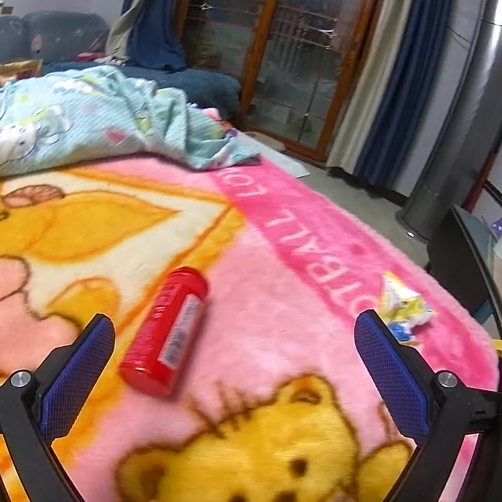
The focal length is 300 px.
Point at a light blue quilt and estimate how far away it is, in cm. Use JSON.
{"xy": [38, 123], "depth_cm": 32.4}
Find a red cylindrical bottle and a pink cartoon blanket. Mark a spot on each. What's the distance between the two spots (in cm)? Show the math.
Red cylindrical bottle: at (165, 333), depth ≈ 17.1 cm
Pink cartoon blanket: at (279, 230), depth ≈ 34.3 cm
Offset in the image plane ≈ 11.7 cm
Depth offset = 34.3 - 17.1 = 17.2 cm
Distance = sqrt(offset in the image plane^2 + depth offset^2) = sqrt(11.7^2 + 17.2^2) = 20.8 cm
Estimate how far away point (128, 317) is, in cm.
20.3
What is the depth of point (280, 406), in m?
0.173
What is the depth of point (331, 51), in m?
1.960
